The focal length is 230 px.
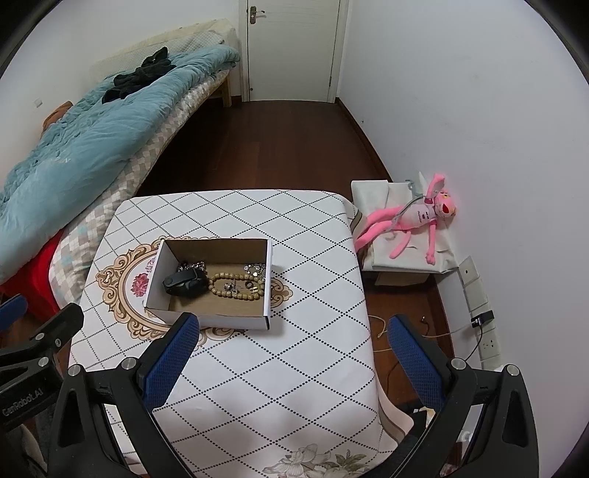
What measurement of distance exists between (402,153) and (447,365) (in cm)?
116.5

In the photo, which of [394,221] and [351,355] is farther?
[394,221]

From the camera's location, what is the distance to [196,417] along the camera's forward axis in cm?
24.0

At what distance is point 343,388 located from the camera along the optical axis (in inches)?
11.03

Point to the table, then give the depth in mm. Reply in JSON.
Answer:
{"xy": [295, 368], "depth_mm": 297}

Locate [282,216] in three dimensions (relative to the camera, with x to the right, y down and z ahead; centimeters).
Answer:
(-2.0, -6.8, 45.5)

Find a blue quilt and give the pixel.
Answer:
(74,140)

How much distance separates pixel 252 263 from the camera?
15.14 inches

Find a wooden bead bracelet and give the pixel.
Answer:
(236,285)

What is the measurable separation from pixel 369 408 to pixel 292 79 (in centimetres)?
237.0

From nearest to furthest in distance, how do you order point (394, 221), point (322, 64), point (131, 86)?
point (394, 221)
point (131, 86)
point (322, 64)

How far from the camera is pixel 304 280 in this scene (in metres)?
0.38

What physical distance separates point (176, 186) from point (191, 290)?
3.446ft

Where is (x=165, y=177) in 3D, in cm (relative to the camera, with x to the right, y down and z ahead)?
(-78.3, -44.9, 119.2)

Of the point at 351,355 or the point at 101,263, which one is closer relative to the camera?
the point at 351,355

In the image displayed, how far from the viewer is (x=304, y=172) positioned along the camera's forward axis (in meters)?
1.25

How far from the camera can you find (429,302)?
31.63 inches

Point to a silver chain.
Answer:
(191, 266)

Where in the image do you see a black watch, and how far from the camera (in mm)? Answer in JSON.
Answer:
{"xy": [184, 282], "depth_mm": 312}

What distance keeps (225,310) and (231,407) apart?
0.15 metres

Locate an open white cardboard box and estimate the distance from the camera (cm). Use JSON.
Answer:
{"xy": [206, 319], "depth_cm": 28.3}

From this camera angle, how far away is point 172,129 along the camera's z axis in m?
0.76

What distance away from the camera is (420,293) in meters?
0.84
